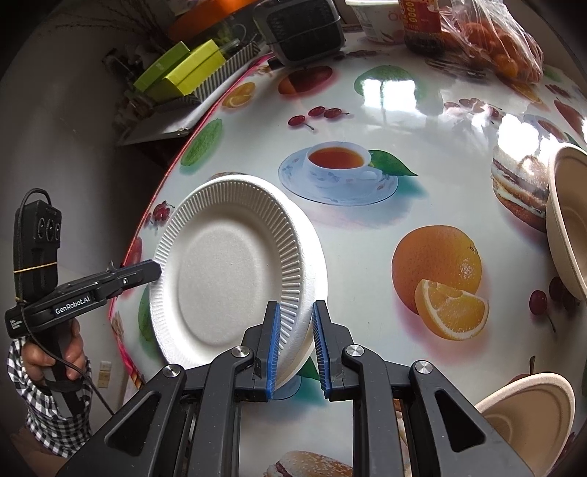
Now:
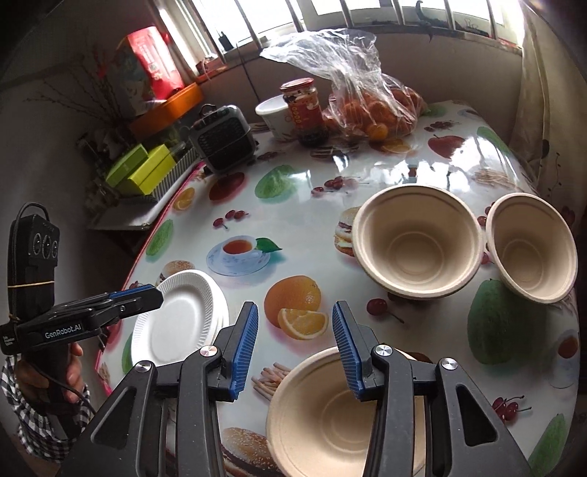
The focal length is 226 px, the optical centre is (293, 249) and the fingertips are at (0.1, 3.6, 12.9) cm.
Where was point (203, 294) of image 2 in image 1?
[270, 232]
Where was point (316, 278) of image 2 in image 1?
[473, 238]
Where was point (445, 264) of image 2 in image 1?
out of view
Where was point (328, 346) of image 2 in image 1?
[481, 356]
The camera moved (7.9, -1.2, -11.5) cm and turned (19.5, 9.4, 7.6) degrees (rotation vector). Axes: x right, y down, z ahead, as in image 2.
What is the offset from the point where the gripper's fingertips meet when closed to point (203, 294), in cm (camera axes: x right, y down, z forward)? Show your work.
In image 1: (270, 232)
Lens distortion: too large to triangulate
Depth ~ 26.9 cm
Right of the camera ~ -11.5 cm
Down from the camera ~ 5.8 cm
From the fingertips = (right, down, depth) - fingertips = (-11.5, 5.8, 26.9) - (0.1, 3.6, 12.9) = (-11.6, 2.2, 14.0) cm
If I closed now, would that point be between the fingertips? no
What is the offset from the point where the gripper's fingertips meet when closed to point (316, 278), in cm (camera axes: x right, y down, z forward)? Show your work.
In image 1: (473, 238)
Lens distortion: too large to triangulate
Depth ~ 25.1 cm
Right of the camera = (x - centre x) * depth / focal length = (316 - 293) * 25.1 / 226 = 2.6 cm
Down from the camera = (y - centre y) * depth / focal length = (278 - 249) * 25.1 / 226 = 3.2 cm
From the fingertips = (right, down, depth) - fingertips = (2.6, 3.2, 25.1) - (0.1, 3.6, 12.9) = (2.5, -0.4, 12.2) cm
If I closed now, would that point be between the fingertips? no
